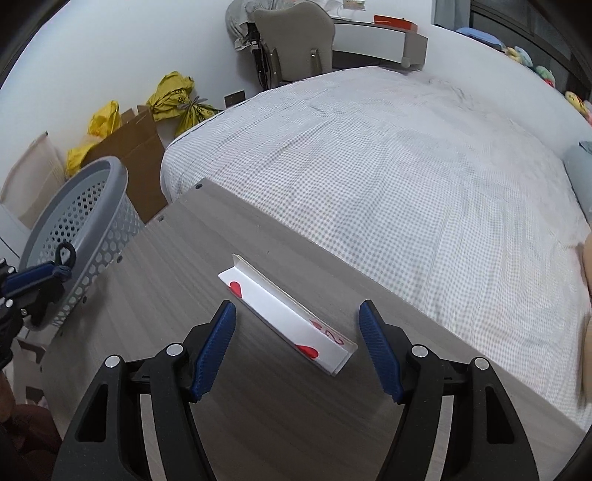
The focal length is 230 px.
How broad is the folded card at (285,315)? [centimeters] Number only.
2.1
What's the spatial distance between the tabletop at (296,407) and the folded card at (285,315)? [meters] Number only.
0.053
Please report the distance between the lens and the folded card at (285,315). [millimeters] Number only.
120
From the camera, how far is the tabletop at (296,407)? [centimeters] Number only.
10.4
